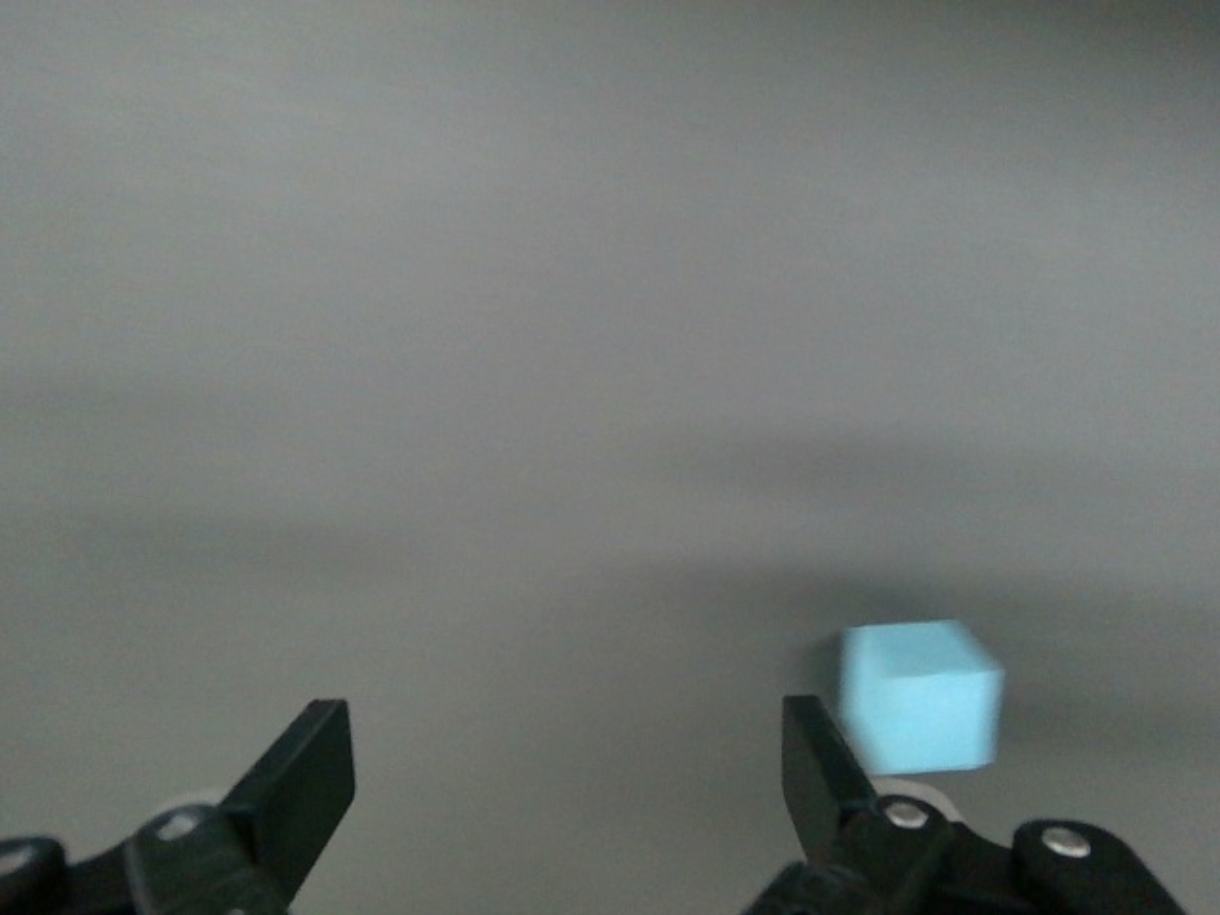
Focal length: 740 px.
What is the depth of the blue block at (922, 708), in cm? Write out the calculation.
Actual size ≈ 8.1 cm
Edges: (916, 624), (927, 770)
Apparent size = sqrt((927 - 916)^2 + (770 - 624)^2) = 146 px
Distance = focal length * actual size / apparent size = 740 * 8.1 / 146 = 41.1 cm
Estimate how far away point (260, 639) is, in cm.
44.2
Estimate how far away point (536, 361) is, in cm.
40.1
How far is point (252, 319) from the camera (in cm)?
39.3
